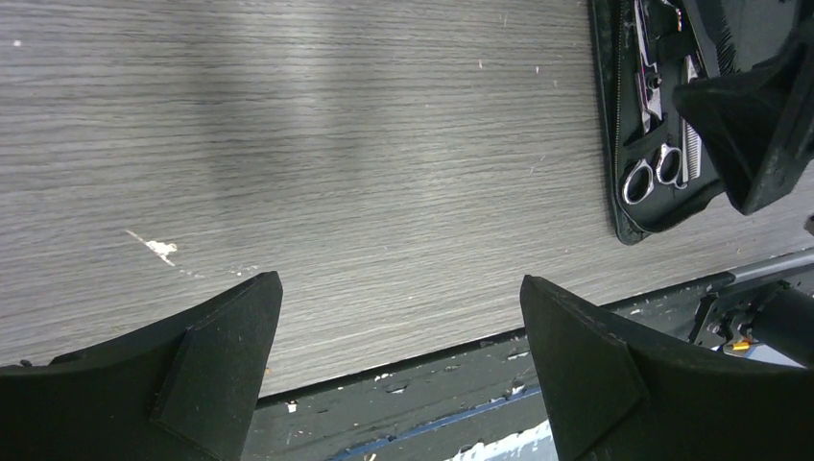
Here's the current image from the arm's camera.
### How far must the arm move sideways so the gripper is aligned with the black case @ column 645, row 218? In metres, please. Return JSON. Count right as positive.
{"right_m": 0.170}

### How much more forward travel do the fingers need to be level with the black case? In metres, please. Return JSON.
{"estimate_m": 0.109}

